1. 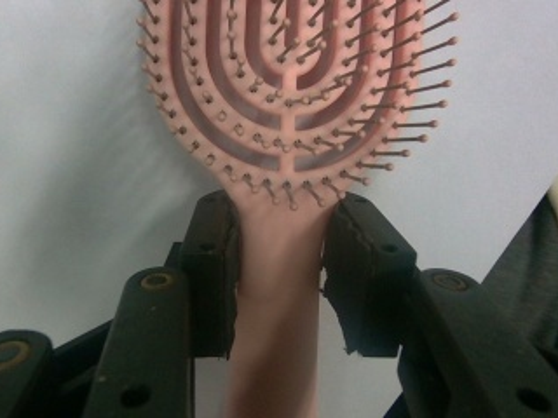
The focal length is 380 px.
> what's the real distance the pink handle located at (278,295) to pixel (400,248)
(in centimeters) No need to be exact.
about 3 cm
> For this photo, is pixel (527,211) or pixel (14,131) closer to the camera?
pixel (14,131)
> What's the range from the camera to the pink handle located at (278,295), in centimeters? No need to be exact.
about 9 cm
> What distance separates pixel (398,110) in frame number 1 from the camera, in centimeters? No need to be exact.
about 9 cm
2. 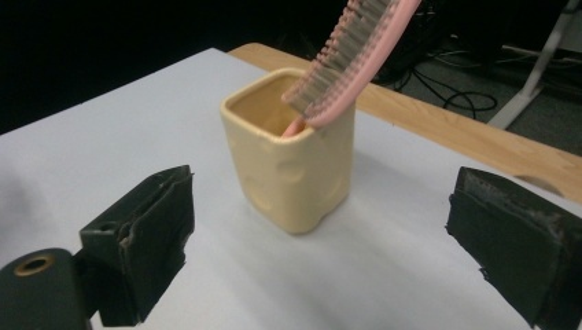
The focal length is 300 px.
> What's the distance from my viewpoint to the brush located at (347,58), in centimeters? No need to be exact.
about 16 cm
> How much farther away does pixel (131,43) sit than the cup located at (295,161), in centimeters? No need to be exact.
about 92 cm
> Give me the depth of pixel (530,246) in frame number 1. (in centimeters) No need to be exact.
about 19 cm
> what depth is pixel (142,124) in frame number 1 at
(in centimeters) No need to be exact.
about 11 cm
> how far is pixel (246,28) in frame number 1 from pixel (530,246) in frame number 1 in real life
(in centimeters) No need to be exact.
about 18 cm
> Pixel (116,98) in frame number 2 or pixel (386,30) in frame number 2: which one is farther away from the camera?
pixel (116,98) in frame number 2
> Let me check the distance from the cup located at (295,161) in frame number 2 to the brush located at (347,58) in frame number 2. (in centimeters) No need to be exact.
about 7 cm
